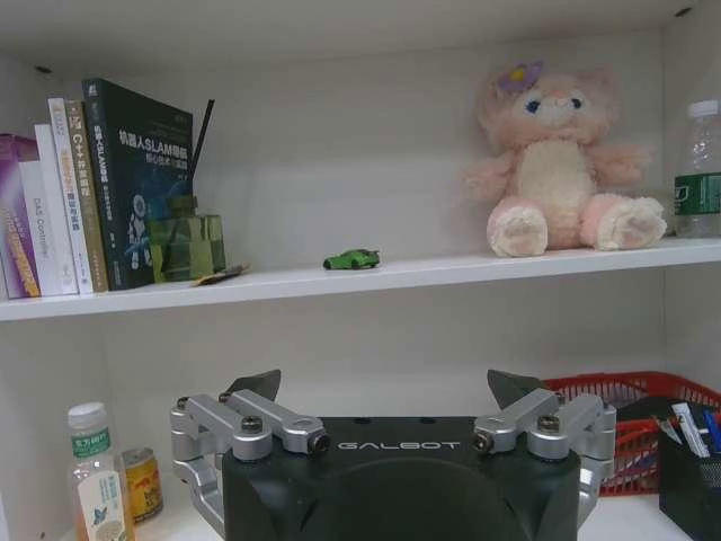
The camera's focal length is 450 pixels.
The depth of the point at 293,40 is 62.0 centimeters.
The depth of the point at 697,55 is 62.7 centimeters.
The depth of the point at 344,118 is 71.2 centimeters.
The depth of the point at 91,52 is 60.9 centimeters.
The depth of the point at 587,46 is 69.6 centimeters.
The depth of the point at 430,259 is 64.3 centimeters.
